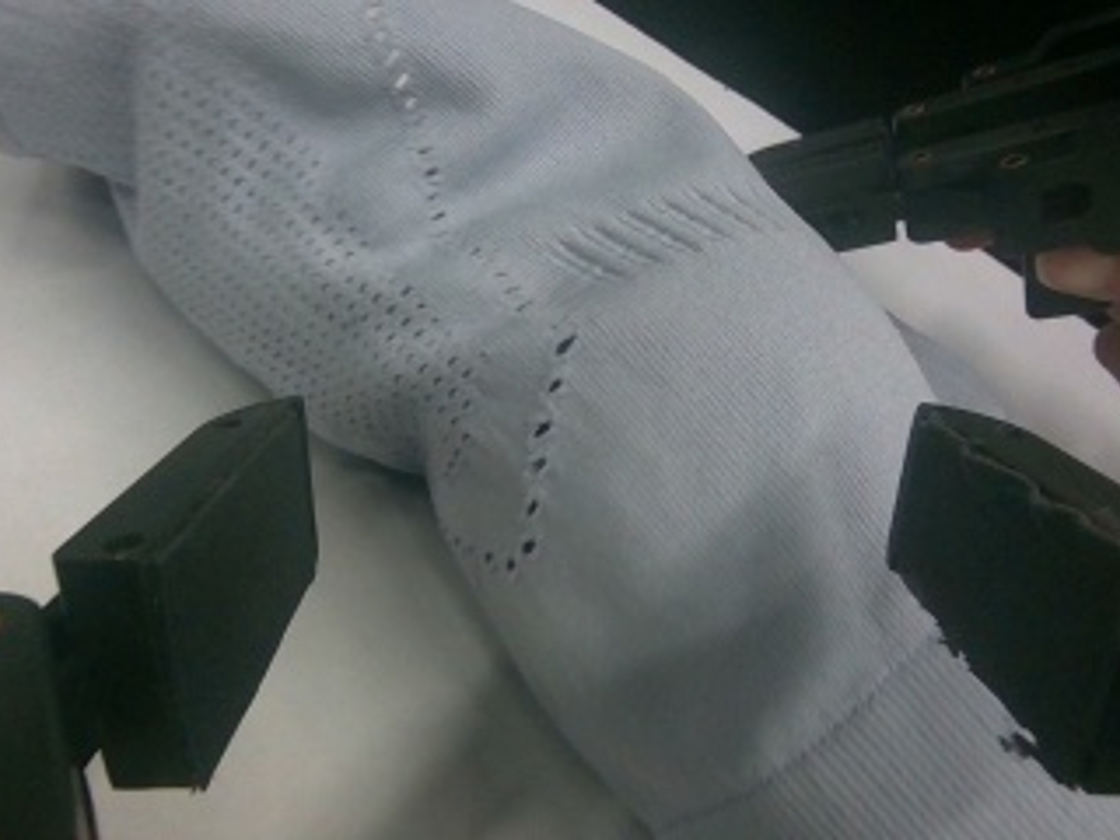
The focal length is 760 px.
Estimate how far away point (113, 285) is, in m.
0.192
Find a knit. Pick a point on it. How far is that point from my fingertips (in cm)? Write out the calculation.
Where the fingertips would meet: at (605, 465), depth ≈ 11.2 cm
Knit: at (635, 404), depth ≈ 14.1 cm
Ahead = object depth - fingertip depth = 14.1 - 11.2 = 2.9 cm
Right of the fingertips ≈ 0.8 cm
Down from the fingertips ≈ -1.0 cm
Distance = sqrt(ahead^2 + right^2 + down^2) = sqrt(2.9^2 + 0.8^2 + (-1.0)^2) = 3.2 cm
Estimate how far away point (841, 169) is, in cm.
18.4
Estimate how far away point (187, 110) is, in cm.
15.0
